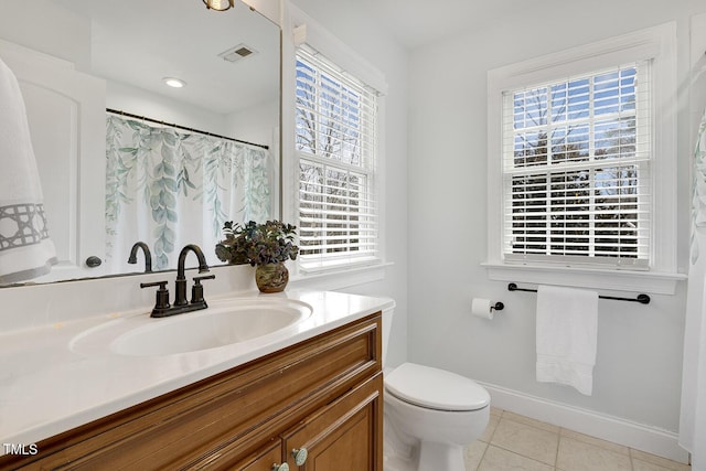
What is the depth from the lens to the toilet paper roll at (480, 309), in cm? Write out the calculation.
Edge pixels: (471, 309), (492, 309)
Actual span across the line of sight ≈ 14.1 cm
Span in pixels = 492 − 471 = 21 px
Focal length ≈ 340 px
Distance = focal length × actual span / span in pixels = 340 × 14.1 / 21 = 228.3 cm
